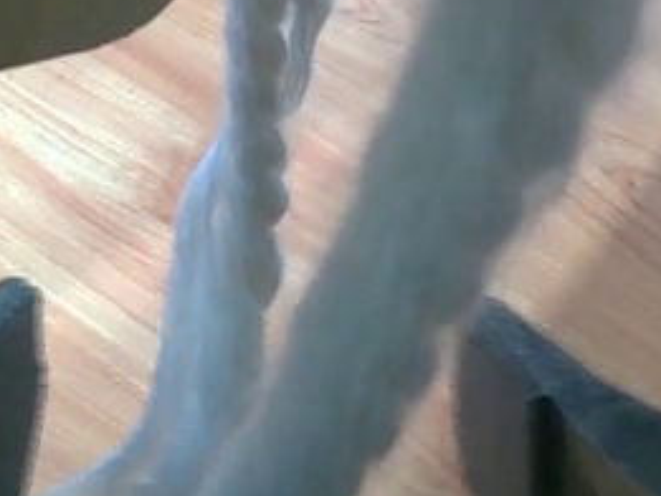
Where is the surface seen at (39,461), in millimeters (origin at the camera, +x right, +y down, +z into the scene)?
(-50, 37, 188)

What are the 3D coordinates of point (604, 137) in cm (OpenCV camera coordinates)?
(7.4, -3.0, 29.8)

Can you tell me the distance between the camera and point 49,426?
19.3 cm

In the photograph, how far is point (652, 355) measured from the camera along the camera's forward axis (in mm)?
244

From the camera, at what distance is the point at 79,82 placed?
260mm

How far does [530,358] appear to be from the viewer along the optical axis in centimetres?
11.4

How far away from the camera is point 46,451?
0.19 metres

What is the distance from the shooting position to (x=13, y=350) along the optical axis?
14.0 centimetres

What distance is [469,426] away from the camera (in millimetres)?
145

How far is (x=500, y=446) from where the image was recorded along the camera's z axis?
0.401 ft

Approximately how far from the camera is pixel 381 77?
29.0cm
